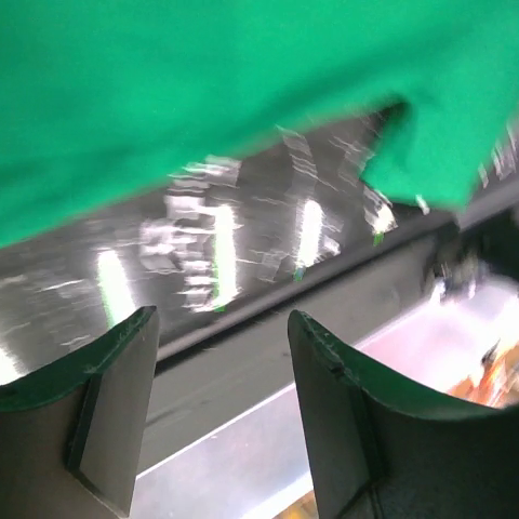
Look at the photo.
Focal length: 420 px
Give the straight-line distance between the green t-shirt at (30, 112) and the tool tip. I estimate 4.1 inches.
